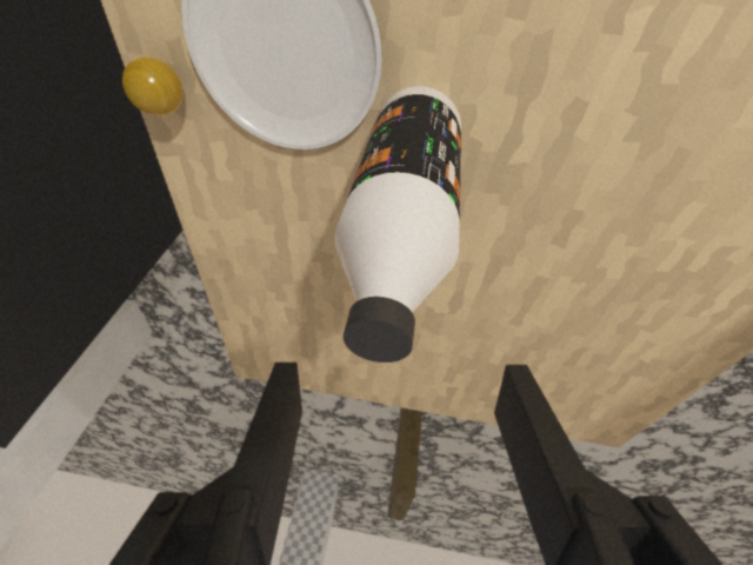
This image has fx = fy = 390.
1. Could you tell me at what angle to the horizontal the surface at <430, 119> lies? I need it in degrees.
90 degrees
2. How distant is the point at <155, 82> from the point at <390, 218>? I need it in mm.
221 mm
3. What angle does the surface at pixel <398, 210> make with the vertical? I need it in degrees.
26 degrees
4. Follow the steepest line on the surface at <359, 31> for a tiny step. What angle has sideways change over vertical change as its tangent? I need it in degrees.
74 degrees
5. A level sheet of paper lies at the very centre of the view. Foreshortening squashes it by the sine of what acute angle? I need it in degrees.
44 degrees
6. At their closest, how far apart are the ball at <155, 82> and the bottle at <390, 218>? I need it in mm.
149 mm
